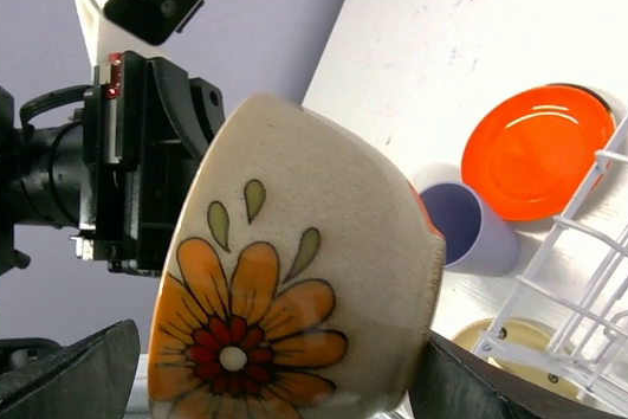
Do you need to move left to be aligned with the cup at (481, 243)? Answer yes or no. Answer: no
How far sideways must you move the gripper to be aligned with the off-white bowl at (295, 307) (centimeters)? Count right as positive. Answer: 0.8
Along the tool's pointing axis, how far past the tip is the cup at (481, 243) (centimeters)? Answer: 21.6
